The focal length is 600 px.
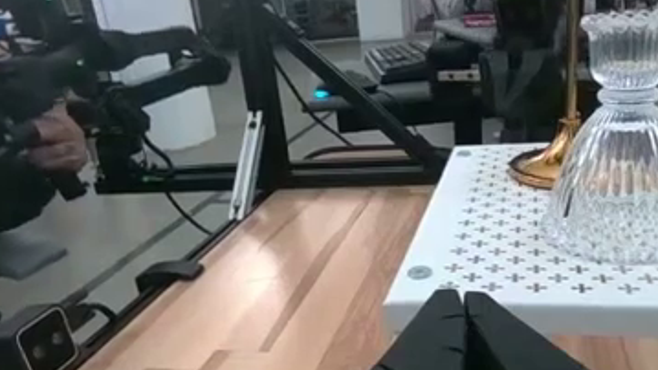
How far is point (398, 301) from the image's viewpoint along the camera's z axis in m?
0.215

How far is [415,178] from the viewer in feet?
2.504

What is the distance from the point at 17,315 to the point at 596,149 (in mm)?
404

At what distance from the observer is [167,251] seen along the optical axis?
27.08 inches

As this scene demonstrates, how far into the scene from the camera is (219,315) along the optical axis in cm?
50.9

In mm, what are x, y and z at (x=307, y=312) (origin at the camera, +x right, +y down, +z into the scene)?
(-17, 105, 493)

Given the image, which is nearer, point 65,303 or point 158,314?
point 65,303

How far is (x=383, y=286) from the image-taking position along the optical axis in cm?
51.6

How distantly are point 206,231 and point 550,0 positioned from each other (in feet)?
1.506

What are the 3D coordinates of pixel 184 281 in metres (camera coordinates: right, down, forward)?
(-0.136, 0.093, 0.588)

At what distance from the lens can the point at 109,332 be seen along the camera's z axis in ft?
1.666

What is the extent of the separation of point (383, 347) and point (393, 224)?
24.2cm

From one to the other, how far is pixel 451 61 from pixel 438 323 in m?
0.534

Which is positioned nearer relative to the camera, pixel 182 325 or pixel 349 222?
pixel 182 325

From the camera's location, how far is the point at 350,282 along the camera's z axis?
1.749 ft

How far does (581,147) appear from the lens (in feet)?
0.769

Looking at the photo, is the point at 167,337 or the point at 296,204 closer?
the point at 167,337
